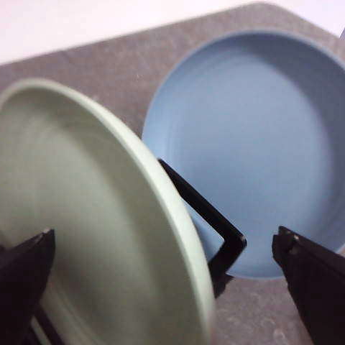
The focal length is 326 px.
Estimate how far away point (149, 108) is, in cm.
31.5
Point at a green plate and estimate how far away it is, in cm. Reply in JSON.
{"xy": [75, 215], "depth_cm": 21.4}
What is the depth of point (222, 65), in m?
0.29
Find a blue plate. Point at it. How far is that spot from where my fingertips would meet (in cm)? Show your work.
Where the fingertips would meet: pixel (166, 238), depth ≈ 13.3 cm
Blue plate: pixel (269, 143), depth ≈ 27.6 cm
Ahead = object depth - fingertip depth = 27.6 - 13.3 = 14.3 cm
Right of the fingertips ≈ 8.8 cm
Down from the fingertips ≈ -5.1 cm
Total distance = √(ahead² + right² + down²) = √(14.3² + 8.8² + (-5.1)²) = 17.5 cm
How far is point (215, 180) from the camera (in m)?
0.30
